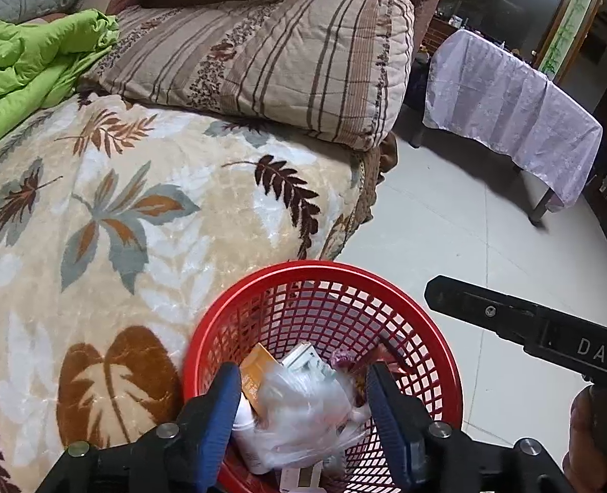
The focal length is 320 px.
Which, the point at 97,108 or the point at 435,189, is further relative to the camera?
the point at 435,189

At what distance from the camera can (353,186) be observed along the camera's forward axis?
1.461 feet

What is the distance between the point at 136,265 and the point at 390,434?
229 mm

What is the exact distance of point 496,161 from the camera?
6.426 feet

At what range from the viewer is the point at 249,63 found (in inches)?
16.10

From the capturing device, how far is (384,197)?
47.13 inches

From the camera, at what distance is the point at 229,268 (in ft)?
0.862

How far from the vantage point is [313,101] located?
15.10 inches

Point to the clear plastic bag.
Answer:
(307,413)

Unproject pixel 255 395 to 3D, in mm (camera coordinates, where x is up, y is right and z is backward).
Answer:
(-124, -41, -242)

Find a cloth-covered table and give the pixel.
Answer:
(512,111)

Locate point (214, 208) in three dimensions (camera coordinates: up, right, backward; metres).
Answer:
(0.038, -0.087, -0.298)

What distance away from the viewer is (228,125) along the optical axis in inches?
16.56

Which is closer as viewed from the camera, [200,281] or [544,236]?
[200,281]

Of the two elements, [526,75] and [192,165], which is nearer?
[192,165]

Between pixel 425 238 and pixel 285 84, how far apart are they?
85.6cm

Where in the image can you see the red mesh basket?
(409, 300)

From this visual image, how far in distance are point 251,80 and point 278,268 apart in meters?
0.303

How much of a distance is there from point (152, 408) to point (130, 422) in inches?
0.77

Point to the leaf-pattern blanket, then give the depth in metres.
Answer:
(103, 234), 0.244 metres

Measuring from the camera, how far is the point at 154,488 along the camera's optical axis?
0.047m
